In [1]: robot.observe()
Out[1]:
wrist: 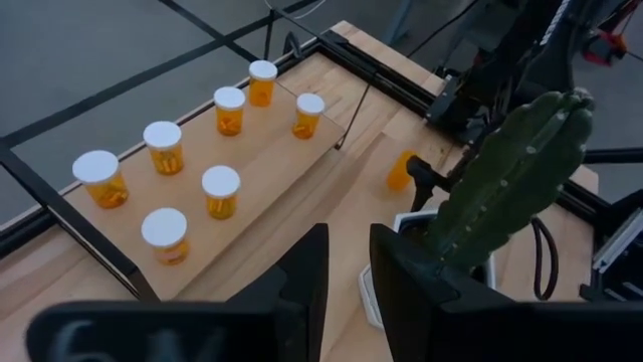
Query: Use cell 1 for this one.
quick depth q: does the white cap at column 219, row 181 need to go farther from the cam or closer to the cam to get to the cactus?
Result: closer
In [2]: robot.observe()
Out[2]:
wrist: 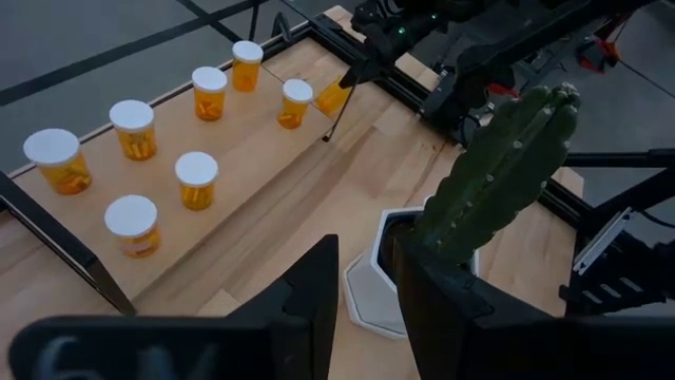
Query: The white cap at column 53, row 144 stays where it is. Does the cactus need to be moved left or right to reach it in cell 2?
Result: left
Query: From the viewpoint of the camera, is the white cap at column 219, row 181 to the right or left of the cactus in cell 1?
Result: left
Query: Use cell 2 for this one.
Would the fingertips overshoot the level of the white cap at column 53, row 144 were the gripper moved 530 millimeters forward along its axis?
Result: Yes
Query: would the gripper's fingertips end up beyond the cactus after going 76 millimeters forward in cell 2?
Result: No
